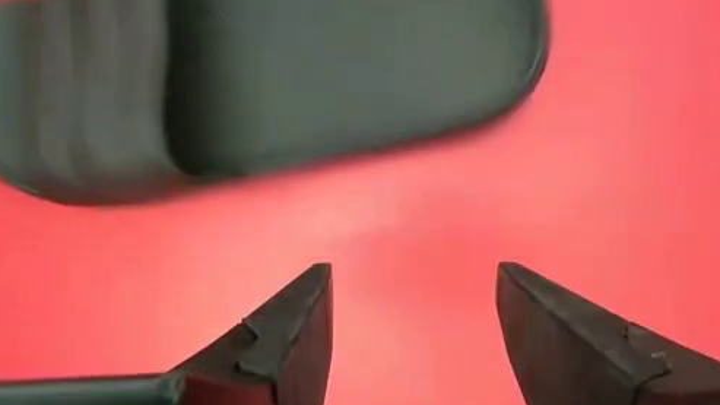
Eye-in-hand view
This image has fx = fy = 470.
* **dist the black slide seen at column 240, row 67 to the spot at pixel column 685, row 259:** 18.9 cm
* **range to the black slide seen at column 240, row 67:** 19.0 cm
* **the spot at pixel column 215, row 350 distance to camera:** 6.7 cm
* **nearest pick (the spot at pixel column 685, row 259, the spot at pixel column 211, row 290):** the spot at pixel column 685, row 259
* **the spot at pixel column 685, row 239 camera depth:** 17.6 cm
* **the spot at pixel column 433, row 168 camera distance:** 19.3 cm
